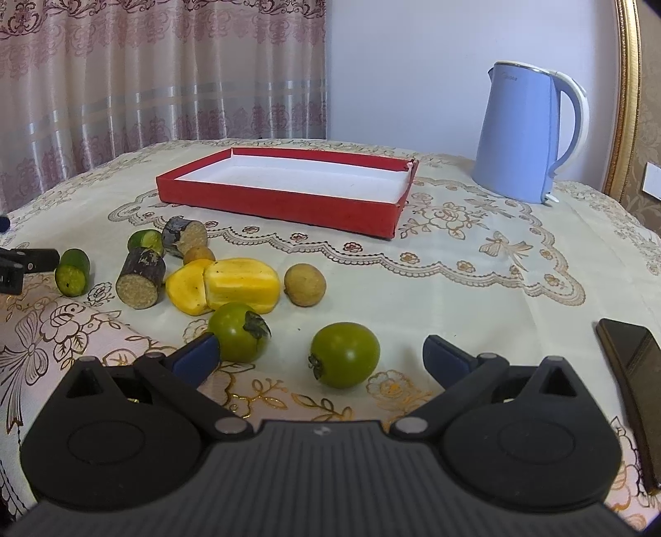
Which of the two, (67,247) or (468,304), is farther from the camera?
(67,247)

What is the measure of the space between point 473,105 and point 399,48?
383mm

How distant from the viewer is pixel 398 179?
43.0 centimetres

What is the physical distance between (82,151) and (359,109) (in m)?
1.136

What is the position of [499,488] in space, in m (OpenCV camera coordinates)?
(0.029, 0.037, 0.034)

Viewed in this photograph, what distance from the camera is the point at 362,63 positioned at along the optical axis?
113.8 centimetres

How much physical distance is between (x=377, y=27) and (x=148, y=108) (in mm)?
968

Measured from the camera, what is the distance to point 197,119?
103.5cm

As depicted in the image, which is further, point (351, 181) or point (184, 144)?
point (184, 144)

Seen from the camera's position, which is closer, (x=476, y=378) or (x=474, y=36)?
(x=476, y=378)

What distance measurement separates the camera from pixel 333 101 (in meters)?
1.329

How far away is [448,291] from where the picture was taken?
0.224m

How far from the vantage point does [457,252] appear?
27.5 cm

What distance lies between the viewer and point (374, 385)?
15.3 cm

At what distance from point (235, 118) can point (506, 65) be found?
99.3 centimetres

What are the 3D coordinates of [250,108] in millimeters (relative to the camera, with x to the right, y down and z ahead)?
(-286, -624, 1110)

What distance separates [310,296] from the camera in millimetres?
200

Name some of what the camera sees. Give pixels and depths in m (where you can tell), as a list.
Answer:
- blue kettle (528, 132): 0.372 m
- black phone (634, 379)
- brown longan (304, 284): 0.199 m
- shallow red tray (288, 201): 0.300 m
